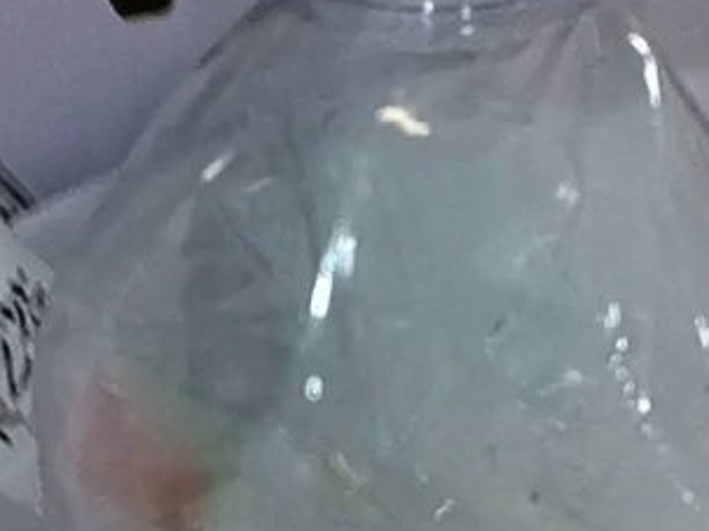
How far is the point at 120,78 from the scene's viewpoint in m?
0.63

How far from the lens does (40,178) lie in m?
0.71

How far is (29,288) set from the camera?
27.2cm

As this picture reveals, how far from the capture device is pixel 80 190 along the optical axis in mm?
632

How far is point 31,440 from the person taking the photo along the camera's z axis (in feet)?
0.90
